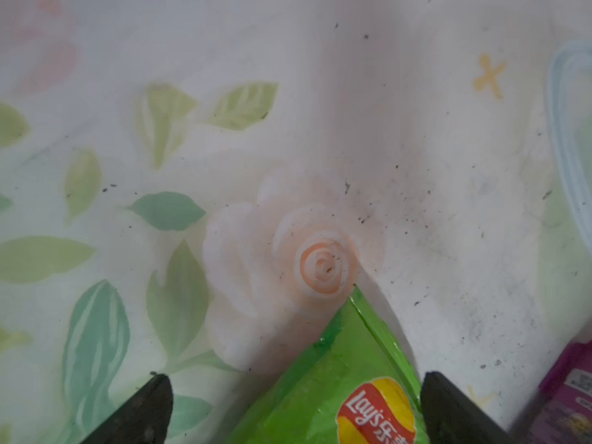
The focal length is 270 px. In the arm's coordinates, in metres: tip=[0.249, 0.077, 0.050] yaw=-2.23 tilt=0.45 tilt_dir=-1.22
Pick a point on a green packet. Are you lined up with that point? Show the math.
Green packet: pixel (334, 429)
Where the gripper would land: (275, 337)
Offset right in the image ~ 0.021 m
Offset up in the image ~ -0.027 m
Image right, in the arm's axes = (cos(yaw), sin(yaw)) = (cos(-2.23), sin(-2.23)) = (-0.612, -0.790)
Image up, in the arm's axes = (-sin(yaw), cos(yaw)) = (0.790, -0.612)
Move = offset right * image right + offset up * image up = 0.021 * (-0.612, -0.790) + (-0.027) * (0.790, -0.612) = (-0.034, 0.000) m
New position = tip + move = (0.249, 0.077) + (-0.034, 0.000) = (0.215, 0.077) m
Length of the move = sqrt((-0.034)**2 + 0.000**2) = 0.034 m
Lined up (within 0.02 m)? 0.034 >= 0.02, so no
